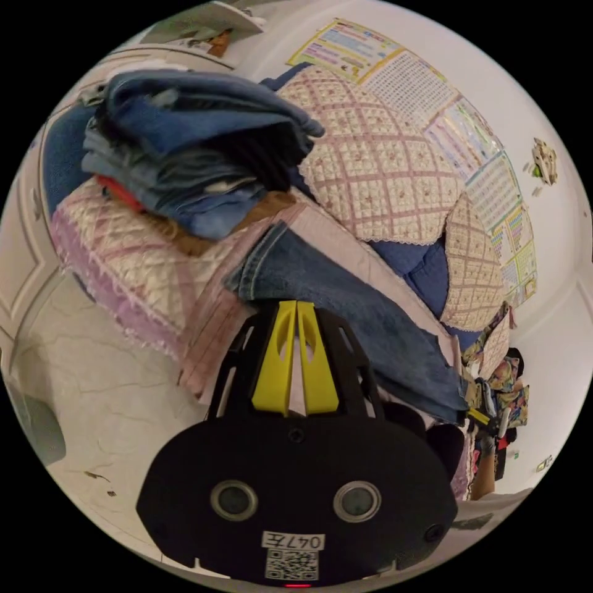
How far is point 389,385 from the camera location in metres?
0.49

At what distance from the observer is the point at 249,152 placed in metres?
0.26

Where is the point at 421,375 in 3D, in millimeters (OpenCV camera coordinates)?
(568, 344, 633)

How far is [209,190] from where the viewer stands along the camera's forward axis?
0.35 meters

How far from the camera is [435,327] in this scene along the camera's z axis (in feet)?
3.85

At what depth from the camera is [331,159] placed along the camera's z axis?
0.75m

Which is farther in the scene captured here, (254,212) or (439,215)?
(439,215)

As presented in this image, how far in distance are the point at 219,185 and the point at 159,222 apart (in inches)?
7.09

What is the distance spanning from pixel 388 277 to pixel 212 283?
3.218ft

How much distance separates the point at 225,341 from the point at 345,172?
998 millimetres

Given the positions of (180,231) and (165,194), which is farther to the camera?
(180,231)

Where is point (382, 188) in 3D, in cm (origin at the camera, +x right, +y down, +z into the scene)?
(48.8, -65.3, 81.3)

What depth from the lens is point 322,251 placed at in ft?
2.16

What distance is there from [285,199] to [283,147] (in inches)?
15.63

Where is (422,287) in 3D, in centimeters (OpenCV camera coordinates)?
(100.8, -10.8, 119.5)

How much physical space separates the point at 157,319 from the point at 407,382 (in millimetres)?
813

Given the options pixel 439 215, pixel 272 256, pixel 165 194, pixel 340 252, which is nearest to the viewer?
pixel 165 194

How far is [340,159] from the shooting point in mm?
748

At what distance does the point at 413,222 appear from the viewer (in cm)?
90.4

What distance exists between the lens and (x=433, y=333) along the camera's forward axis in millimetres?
1060

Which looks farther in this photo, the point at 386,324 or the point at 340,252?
the point at 340,252

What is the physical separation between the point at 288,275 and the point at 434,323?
4.613 ft

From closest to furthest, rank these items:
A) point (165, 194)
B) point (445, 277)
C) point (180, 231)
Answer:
point (165, 194) → point (180, 231) → point (445, 277)
